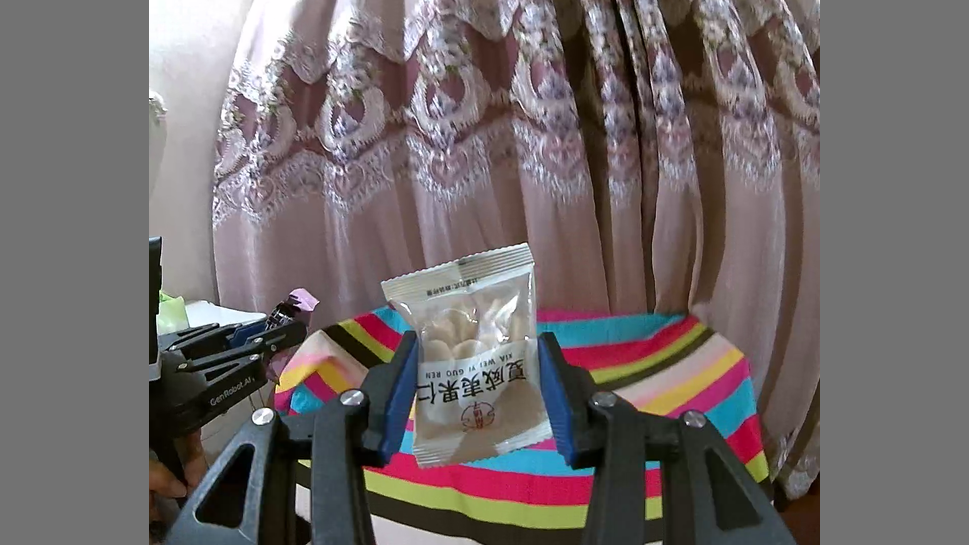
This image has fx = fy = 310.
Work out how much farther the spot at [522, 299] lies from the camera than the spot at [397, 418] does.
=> 0.037 meters, approximately.
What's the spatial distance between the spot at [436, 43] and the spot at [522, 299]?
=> approx 0.755 meters
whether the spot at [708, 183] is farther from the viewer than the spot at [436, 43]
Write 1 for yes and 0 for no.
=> 0
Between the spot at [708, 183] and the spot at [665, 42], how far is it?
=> That's roughly 0.316 meters.
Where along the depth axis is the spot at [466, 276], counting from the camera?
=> Maybe 0.120 meters.
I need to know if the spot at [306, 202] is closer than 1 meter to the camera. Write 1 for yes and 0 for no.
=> 1
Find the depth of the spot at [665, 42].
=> The depth is 0.433 meters.
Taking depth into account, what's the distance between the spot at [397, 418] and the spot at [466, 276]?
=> Close to 0.059 meters.
